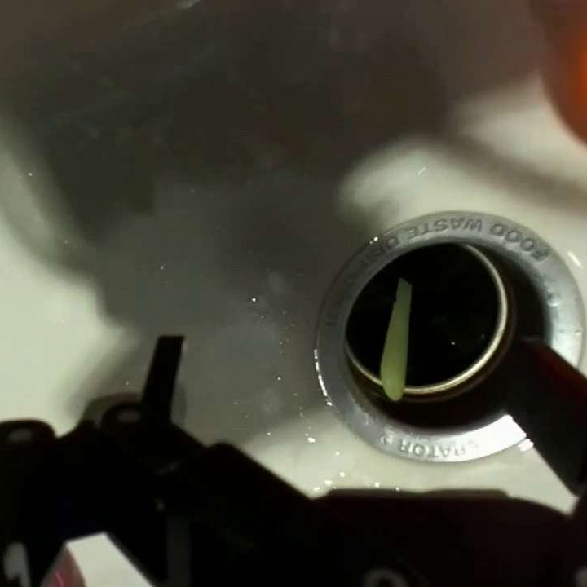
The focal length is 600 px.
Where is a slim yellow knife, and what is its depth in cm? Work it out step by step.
Pixel: (395, 351)
Opposite edges: (391, 400), (400, 278)
Size in pixels = √((400 − 391)² + (400 − 278)²) = 122 px
Real size ≈ 5.6 cm
Distance from the camera = focal length × real size / size in pixels = 600 × 5.6 / 122 = 27.5 cm
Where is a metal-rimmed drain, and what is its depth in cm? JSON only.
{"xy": [454, 228], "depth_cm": 24.4}
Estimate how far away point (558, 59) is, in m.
0.225
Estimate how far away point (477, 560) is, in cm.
8.3
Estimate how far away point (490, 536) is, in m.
0.087
